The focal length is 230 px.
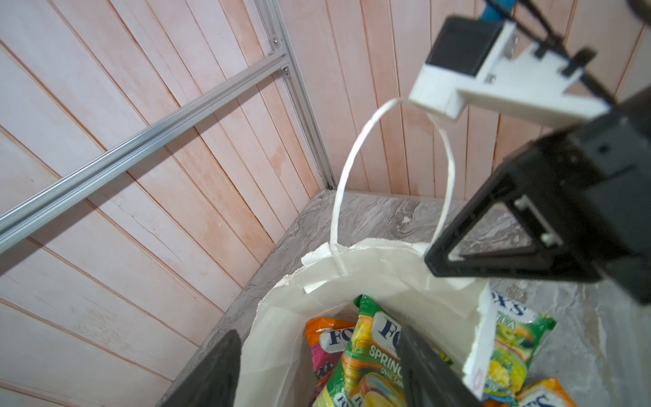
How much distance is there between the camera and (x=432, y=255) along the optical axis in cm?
16.2

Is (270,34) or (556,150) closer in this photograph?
(556,150)

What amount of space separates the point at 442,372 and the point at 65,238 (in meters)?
0.482

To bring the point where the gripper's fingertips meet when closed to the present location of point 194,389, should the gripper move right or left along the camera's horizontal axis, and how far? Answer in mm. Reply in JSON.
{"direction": "left", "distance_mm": 35}

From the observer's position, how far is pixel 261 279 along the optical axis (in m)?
0.569

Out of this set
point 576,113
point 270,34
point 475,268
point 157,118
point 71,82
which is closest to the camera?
point 576,113

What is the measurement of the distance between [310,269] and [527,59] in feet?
0.605

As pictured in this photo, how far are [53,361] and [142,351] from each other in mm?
112

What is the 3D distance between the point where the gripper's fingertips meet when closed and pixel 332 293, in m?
0.163

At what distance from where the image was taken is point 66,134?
32.0cm

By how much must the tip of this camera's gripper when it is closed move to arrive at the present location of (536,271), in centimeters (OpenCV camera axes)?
(12.1, -1.7, 3.2)

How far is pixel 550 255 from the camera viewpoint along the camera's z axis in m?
0.120

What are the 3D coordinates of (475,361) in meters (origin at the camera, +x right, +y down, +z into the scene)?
(0.089, 0.082, 0.130)

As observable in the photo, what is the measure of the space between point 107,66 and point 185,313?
0.424m

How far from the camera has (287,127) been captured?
0.619 m

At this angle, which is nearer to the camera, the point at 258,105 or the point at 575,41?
the point at 575,41

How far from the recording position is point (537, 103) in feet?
0.360

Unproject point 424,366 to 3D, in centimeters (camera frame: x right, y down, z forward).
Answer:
(3.3, 4.7, 7.2)

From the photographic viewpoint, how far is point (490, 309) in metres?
0.149

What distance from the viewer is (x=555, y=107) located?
10.7 centimetres

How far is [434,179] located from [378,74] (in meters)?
0.280

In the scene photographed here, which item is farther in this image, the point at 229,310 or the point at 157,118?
the point at 229,310

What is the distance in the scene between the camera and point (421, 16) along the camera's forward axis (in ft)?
1.310

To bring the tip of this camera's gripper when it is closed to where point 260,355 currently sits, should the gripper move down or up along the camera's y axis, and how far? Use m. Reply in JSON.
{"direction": "down", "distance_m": 0.080}

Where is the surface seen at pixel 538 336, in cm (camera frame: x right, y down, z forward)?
(29.6, 16.2, 30.8)

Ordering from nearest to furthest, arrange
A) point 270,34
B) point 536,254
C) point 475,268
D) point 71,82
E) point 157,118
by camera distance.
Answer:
point 536,254
point 475,268
point 71,82
point 157,118
point 270,34

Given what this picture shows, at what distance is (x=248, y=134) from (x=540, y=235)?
53.1 centimetres
